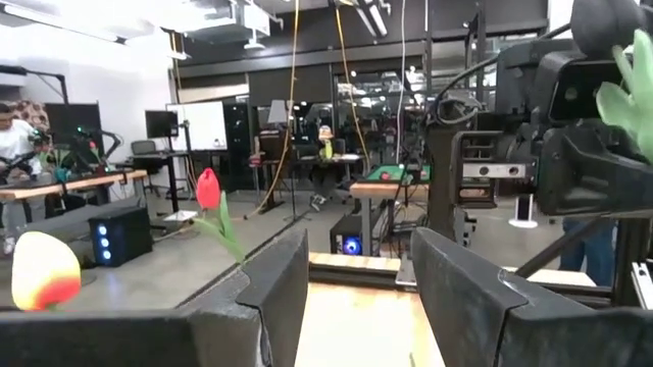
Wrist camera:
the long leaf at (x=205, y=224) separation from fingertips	39 centimetres.
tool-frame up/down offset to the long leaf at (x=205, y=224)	Down 15 centimetres.
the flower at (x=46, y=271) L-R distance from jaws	Left 17 centimetres.
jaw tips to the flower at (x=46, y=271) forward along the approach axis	6 centimetres.
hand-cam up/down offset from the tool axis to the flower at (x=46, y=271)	Down 6 centimetres.
